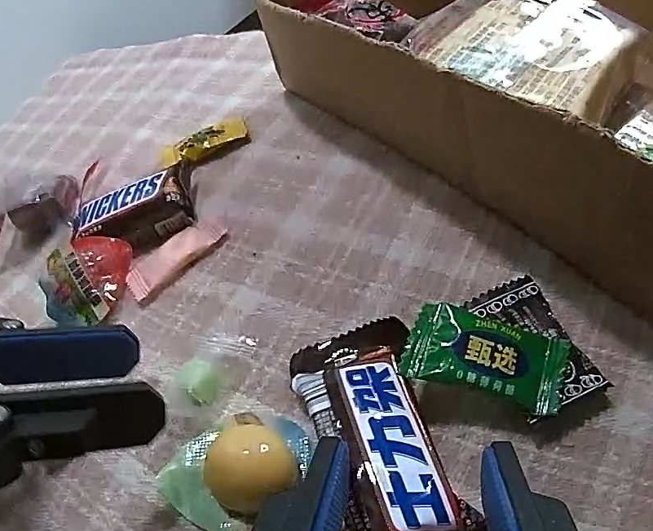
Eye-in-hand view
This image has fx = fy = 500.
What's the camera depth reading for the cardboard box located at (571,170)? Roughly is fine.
131 millimetres.
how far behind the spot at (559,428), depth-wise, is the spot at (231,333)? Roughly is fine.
53 millimetres.
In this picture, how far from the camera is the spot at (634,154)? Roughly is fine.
106 millimetres.
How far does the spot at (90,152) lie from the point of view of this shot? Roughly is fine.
307 millimetres.
